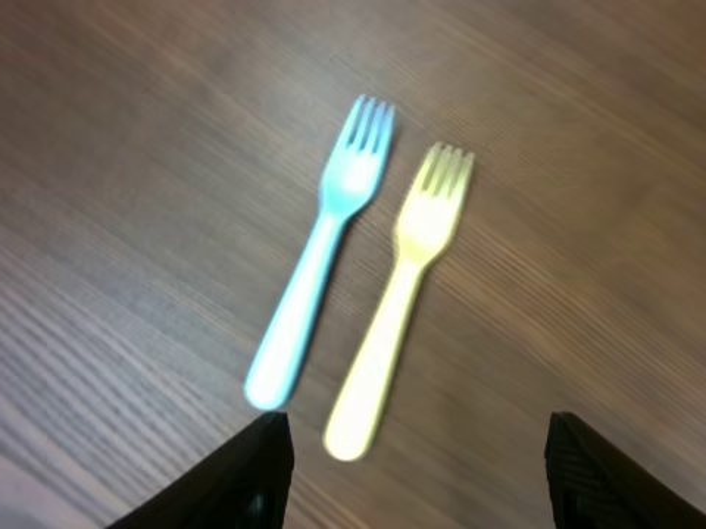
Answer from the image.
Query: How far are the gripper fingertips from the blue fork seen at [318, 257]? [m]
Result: Around 0.155 metres to the blue fork seen at [318, 257].
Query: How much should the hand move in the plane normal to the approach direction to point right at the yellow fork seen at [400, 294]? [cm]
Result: The in-plane displacement from the gripper axis to the yellow fork seen at [400, 294] amounts to 1.1 centimetres to the left and 4.3 centimetres down.
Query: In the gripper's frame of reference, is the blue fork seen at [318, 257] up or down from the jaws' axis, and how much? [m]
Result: The up/down move of the end effector in its own frame that lines it up with the blue fork seen at [318, 257] is 0.028 metres down.
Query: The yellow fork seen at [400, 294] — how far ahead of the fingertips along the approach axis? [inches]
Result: 5.2 inches or so.
